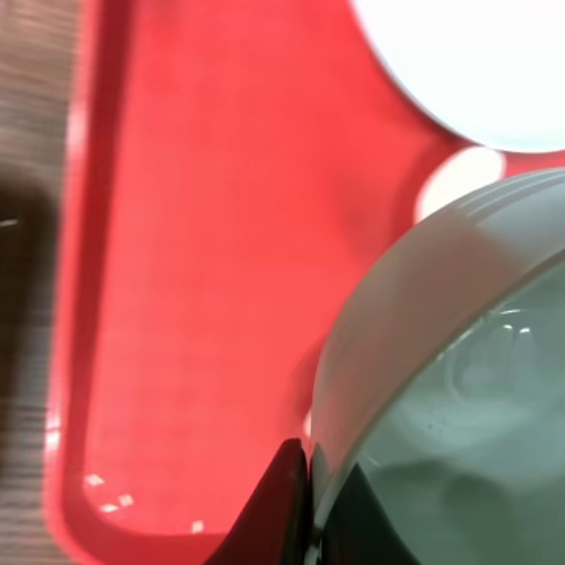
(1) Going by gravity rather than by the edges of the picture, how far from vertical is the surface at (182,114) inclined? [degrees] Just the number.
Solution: 90
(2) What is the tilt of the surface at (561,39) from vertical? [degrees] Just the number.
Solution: 89
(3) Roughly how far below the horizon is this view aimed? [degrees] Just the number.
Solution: 70
